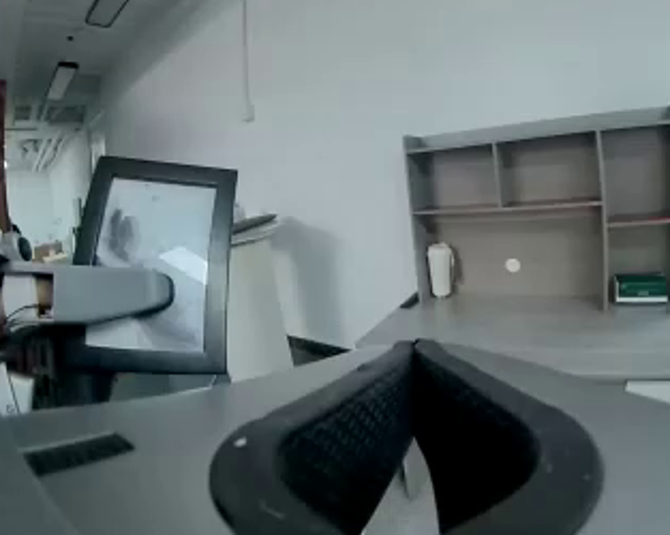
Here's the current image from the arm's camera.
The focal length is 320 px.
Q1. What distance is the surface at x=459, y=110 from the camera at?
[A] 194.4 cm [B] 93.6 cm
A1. [B]

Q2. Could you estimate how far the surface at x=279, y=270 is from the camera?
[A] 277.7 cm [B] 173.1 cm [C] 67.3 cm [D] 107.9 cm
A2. [B]

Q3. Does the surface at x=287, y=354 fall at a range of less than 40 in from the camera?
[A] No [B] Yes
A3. [A]

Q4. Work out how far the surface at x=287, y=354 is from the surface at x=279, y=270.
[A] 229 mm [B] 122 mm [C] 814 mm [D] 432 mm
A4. [D]

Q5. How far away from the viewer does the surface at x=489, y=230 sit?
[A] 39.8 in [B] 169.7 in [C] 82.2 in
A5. [A]

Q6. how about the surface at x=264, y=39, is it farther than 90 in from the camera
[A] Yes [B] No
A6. [B]

